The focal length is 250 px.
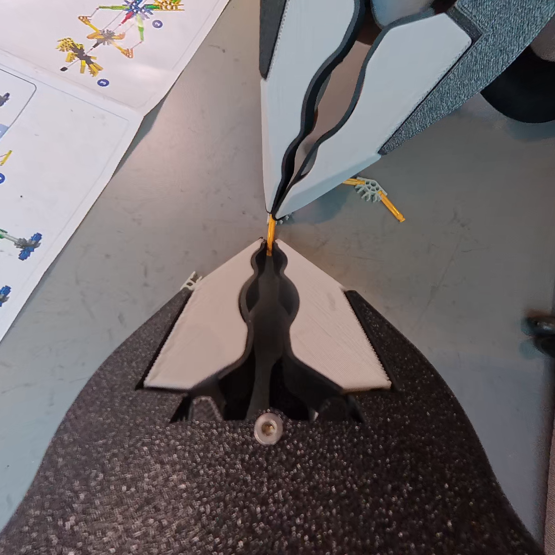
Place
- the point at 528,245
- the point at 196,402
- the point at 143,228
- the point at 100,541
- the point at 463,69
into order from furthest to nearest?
the point at 528,245, the point at 143,228, the point at 463,69, the point at 196,402, the point at 100,541

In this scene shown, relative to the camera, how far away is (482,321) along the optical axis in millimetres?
166

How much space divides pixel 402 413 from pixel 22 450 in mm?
168

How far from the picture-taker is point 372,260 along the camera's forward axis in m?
0.163

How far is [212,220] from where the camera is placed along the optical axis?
15.2 centimetres

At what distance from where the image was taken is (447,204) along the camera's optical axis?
0.585 ft

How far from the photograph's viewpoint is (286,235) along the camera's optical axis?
0.158 m

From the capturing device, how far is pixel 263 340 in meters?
0.145

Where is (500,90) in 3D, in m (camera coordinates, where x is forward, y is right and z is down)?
(0.191, 0.170, -0.144)

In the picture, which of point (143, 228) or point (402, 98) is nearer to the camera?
point (402, 98)

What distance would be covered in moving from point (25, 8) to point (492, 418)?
0.393 meters

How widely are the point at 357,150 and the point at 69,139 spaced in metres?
0.169

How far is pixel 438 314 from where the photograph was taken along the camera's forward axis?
6.42 inches

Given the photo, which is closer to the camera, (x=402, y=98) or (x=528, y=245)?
(x=402, y=98)

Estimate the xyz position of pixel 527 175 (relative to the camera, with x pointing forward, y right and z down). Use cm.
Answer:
(19.2, 18.9, -7.9)

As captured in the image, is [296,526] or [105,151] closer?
[296,526]

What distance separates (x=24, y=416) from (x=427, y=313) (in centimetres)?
22.5

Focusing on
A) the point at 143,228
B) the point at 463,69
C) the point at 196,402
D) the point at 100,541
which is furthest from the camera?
the point at 143,228

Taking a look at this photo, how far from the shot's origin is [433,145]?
0.607 ft

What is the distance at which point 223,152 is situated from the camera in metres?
0.161

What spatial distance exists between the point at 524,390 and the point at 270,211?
19.2cm

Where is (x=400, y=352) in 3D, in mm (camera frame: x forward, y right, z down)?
(75, 35, 21)
